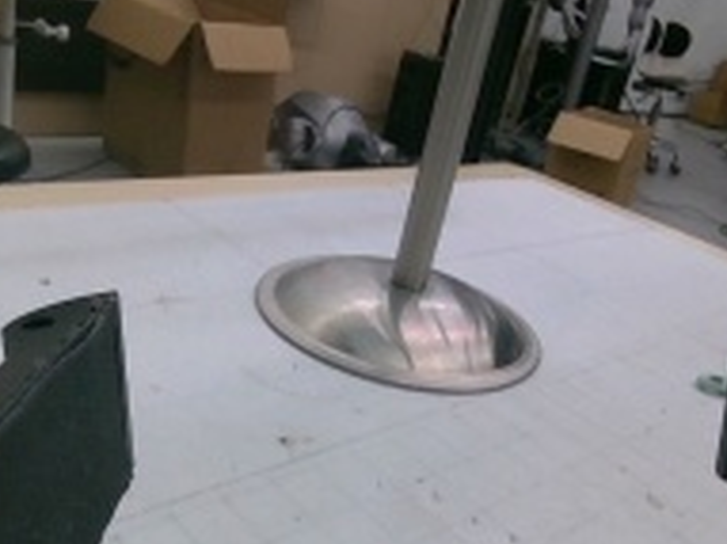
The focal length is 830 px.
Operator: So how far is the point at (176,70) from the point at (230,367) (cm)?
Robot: 209.3
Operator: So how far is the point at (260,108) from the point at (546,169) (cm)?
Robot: 121.5
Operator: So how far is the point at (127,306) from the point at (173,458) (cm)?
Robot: 11.9
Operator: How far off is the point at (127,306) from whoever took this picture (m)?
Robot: 0.384
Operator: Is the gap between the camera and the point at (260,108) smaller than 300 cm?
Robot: yes
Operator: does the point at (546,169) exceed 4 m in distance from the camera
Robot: no
